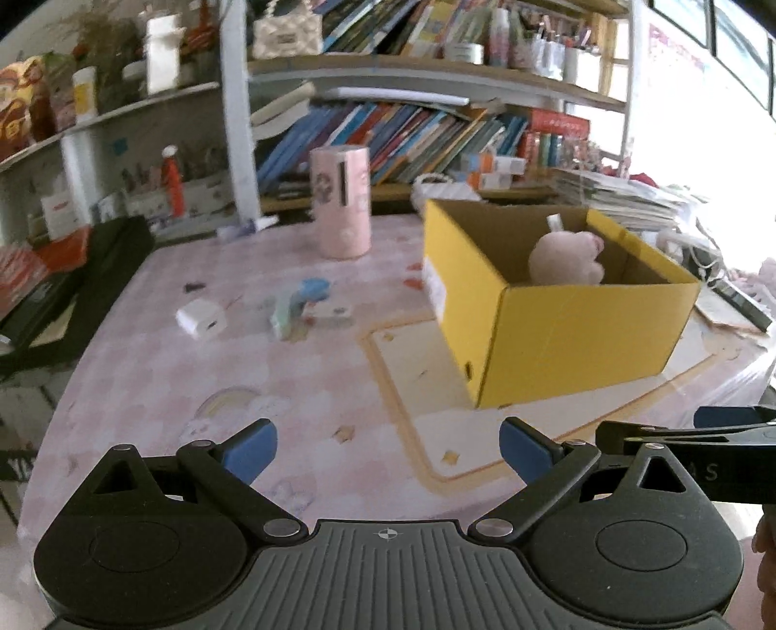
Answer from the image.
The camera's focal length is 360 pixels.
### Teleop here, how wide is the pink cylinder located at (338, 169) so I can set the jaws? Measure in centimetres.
Roughly 8.4 centimeters.

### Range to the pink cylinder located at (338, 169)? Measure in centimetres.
Roughly 45.1 centimeters.

